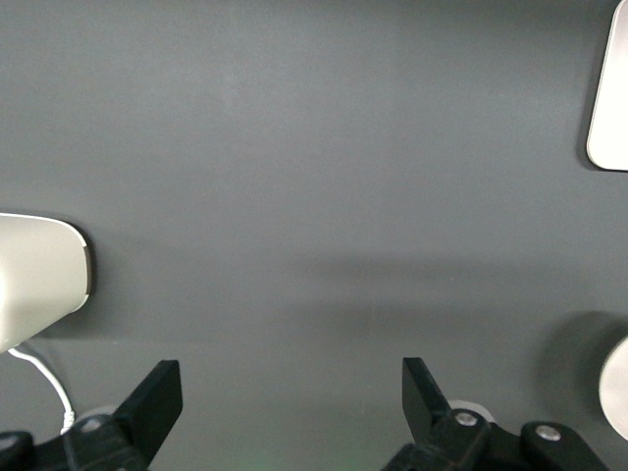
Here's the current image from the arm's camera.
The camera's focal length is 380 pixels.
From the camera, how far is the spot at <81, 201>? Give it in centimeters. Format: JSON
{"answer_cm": 51.8}
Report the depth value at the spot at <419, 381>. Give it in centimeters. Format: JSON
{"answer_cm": 12.8}
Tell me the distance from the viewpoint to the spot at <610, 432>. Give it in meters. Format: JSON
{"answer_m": 0.610}
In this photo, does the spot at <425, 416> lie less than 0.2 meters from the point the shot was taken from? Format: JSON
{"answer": true}
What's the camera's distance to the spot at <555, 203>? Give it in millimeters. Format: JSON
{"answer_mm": 529}
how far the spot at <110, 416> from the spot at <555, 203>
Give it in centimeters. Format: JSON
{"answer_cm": 58.4}
